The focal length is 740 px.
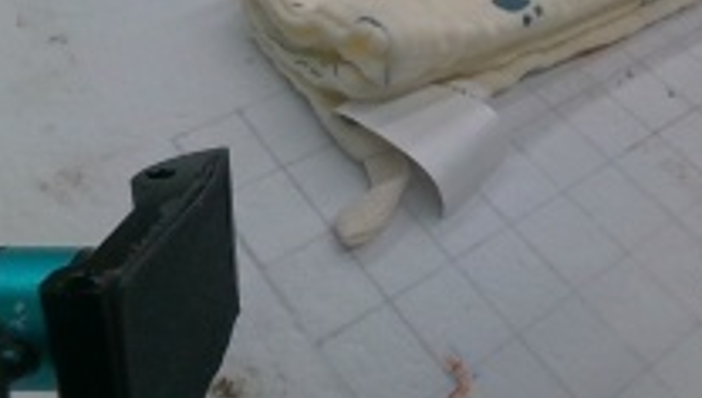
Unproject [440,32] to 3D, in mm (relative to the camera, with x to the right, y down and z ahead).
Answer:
(23, -43, 184)

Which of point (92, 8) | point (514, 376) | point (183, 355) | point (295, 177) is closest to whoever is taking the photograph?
point (183, 355)

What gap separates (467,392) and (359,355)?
0.025m

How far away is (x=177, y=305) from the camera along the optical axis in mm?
79

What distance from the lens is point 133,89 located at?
0.211 m

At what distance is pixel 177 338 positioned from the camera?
78 millimetres

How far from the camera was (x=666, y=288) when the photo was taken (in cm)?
17.8

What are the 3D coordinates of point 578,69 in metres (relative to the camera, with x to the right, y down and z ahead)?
(0.072, -0.041, 0.226)

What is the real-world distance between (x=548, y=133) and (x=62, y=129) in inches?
5.28

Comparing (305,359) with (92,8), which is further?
(92,8)

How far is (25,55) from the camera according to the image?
0.217m

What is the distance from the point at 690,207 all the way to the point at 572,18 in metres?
0.065

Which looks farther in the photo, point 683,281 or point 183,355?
point 683,281

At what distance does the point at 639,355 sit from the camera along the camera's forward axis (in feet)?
0.548

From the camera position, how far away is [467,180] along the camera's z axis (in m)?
0.190

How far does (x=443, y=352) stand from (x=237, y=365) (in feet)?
0.148

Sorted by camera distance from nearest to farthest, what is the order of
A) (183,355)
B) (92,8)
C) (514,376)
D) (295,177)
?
1. (183,355)
2. (514,376)
3. (295,177)
4. (92,8)

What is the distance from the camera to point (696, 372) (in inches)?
6.49

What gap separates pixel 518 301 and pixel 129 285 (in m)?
0.122

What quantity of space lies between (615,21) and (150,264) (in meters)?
0.196

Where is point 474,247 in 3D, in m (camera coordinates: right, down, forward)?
(0.031, 0.012, 0.183)

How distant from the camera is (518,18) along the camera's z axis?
0.199 meters

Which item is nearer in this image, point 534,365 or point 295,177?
point 534,365
